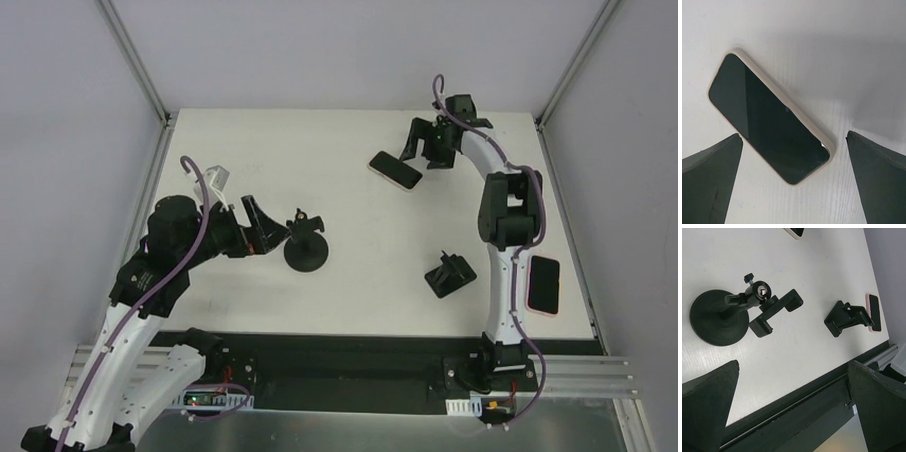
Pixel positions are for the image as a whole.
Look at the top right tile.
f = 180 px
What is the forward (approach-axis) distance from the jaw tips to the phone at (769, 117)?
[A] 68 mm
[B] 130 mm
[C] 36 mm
[C]
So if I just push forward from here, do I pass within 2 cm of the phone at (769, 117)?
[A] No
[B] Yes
[A]
